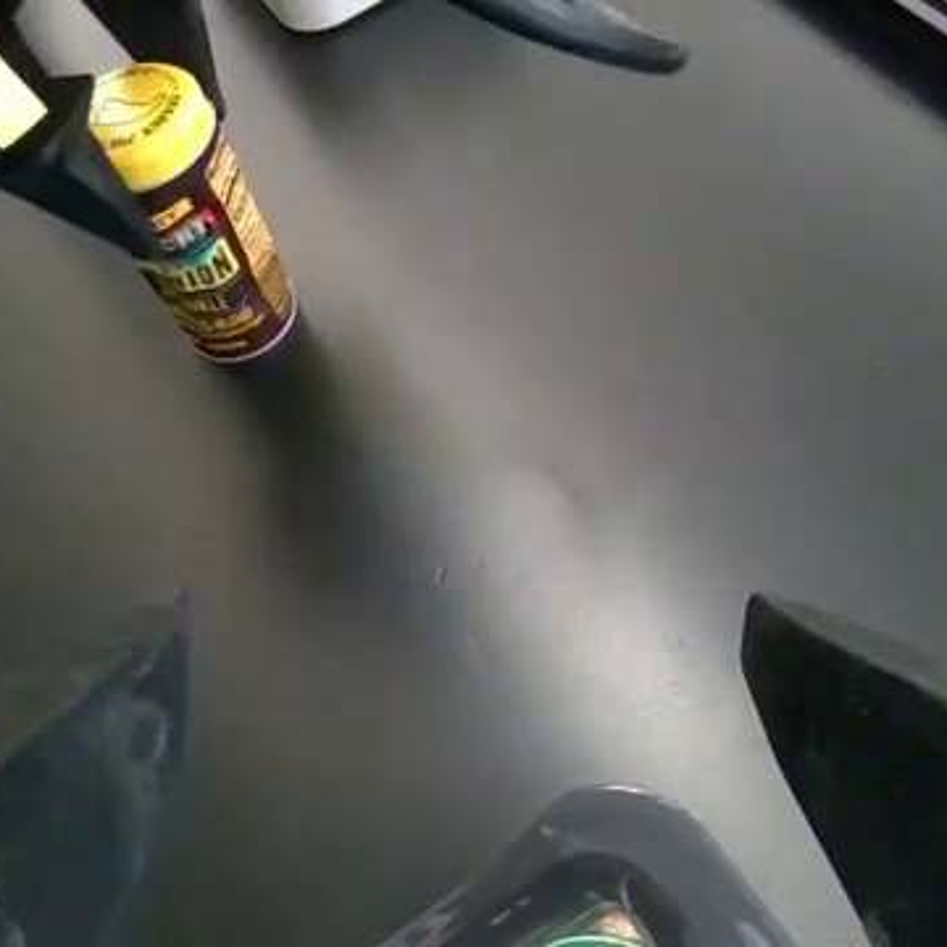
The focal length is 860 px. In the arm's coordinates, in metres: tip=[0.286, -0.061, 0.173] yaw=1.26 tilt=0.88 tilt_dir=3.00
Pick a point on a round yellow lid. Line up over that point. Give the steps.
Round yellow lid: pixel (153, 114)
Going straight down, the gripper lands at: (544, 810)
Error right in the picture: about -0.097 m
Error up in the picture: about 0.185 m
Picture right, in the arm's axes = (cos(yaw), sin(yaw)) = (cos(1.26), sin(1.26)) = (0.306, 0.952)
Picture up, in the arm's axes = (-sin(yaw), cos(yaw)) = (-0.952, 0.306)
Move = error right * picture right + error up * picture up = -0.097 * (0.306, 0.952) + 0.185 * (-0.952, 0.306) = (-0.206, -0.036) m
Goal = tip + move = (0.286, -0.061) + (-0.206, -0.036) = (0.080, -0.097) m
Distance to move = sqrt((-0.206)^2 + (-0.036)^2) = 0.209 m
Lined up already (within 0.02 m)? 0.209 >= 0.02, so no
